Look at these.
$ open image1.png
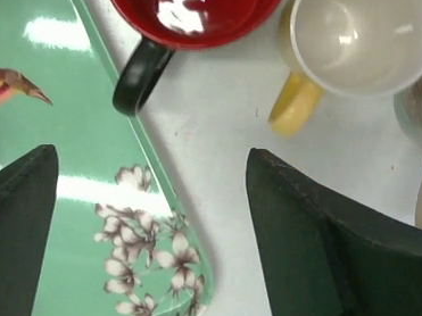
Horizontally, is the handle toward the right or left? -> left
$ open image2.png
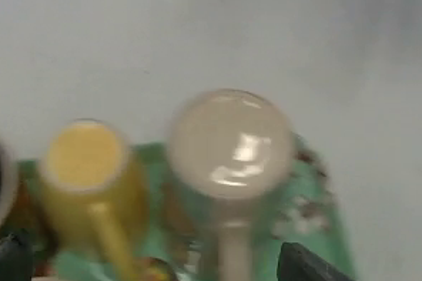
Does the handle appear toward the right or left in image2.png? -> left
